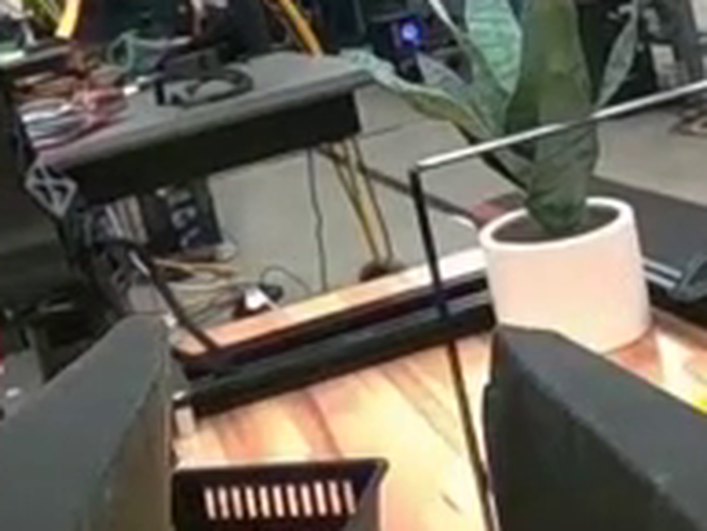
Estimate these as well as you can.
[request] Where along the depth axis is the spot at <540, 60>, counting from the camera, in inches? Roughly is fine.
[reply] 27 in
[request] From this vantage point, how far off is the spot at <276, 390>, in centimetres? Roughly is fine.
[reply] 80 cm
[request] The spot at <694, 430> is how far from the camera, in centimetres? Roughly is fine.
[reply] 8 cm
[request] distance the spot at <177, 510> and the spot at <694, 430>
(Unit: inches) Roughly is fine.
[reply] 20 in
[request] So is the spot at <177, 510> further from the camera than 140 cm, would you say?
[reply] nope
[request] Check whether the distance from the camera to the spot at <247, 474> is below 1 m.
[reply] yep
